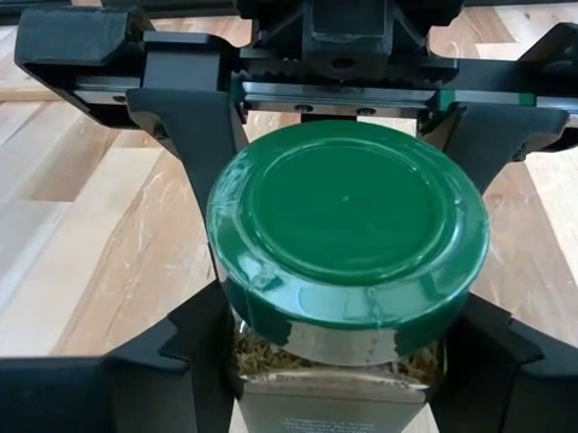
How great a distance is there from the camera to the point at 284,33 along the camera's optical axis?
0.11 meters

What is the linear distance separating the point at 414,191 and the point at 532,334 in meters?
0.03

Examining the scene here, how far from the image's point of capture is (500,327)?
0.228 ft

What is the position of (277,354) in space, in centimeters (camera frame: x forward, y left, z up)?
(7.2, 0.2, -2.5)

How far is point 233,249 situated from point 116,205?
0.633 feet

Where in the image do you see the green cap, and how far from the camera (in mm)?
(348, 217), 66 mm

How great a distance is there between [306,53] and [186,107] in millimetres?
36

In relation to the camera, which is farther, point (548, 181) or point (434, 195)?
point (548, 181)

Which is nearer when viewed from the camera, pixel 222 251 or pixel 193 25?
pixel 222 251

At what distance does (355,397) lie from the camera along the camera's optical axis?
73mm

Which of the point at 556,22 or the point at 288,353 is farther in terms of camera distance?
the point at 556,22

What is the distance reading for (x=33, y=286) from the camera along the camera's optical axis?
19.5 centimetres

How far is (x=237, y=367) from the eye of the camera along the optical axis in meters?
0.07

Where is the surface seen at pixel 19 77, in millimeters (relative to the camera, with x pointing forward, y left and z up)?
(357, 252, 130)

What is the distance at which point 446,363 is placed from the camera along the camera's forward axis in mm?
76

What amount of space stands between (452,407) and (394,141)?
0.05m

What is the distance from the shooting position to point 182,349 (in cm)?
6.1

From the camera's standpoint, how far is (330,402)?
0.07 m
